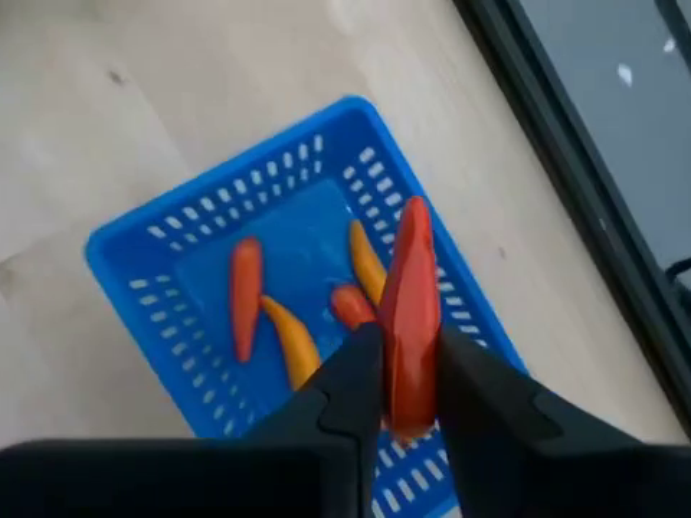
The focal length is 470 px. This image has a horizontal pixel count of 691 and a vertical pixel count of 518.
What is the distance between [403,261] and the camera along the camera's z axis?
0.104 m

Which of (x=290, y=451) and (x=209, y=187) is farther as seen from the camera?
(x=209, y=187)

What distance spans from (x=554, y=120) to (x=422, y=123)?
0.065m

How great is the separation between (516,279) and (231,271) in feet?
0.469

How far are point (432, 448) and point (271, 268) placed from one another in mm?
107

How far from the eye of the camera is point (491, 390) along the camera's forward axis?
7.3 cm

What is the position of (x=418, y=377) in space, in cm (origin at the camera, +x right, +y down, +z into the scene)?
(1.5, 2.4, 9.3)

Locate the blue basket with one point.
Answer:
(180, 245)

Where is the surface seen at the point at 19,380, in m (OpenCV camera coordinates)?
(-0.137, 0.051, 0.203)

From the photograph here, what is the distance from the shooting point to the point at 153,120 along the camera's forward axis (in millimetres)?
216

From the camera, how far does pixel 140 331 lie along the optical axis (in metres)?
0.158

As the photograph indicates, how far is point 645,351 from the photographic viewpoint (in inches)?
9.78

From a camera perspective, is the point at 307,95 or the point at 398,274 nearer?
the point at 398,274

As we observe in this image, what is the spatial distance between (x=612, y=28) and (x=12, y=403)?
1.286 meters

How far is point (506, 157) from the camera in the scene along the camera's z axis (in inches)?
9.57

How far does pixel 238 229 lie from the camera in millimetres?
216

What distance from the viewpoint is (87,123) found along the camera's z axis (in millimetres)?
211

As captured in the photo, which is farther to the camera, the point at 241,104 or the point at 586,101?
the point at 586,101
